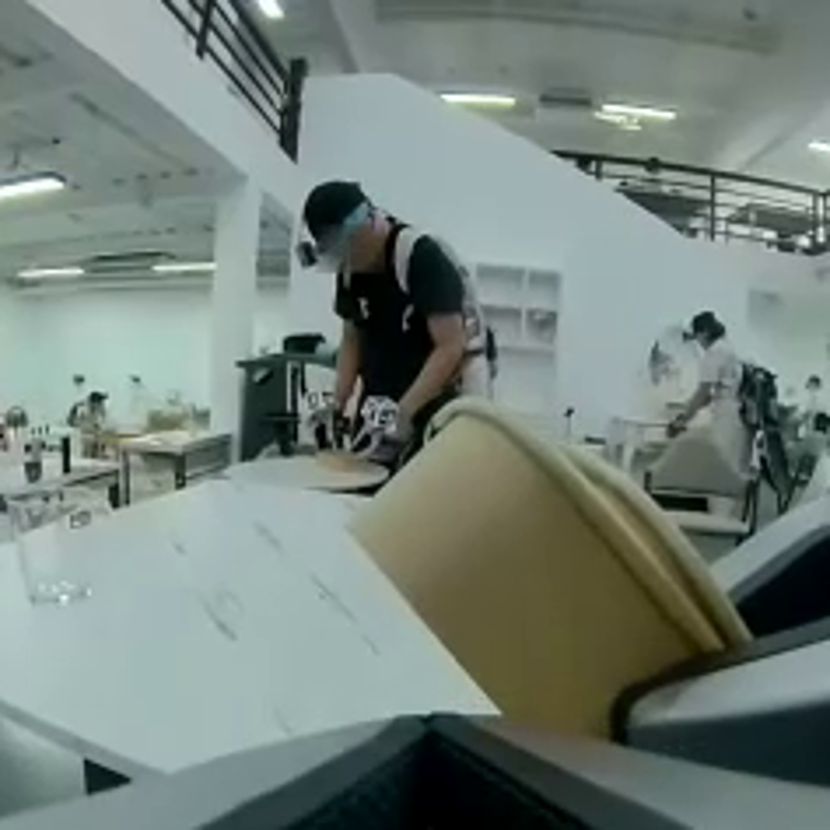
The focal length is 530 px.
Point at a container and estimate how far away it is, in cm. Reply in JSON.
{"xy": [523, 579], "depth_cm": 11.6}
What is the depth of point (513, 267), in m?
4.027
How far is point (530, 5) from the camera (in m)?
5.099
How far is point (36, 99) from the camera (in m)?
2.105
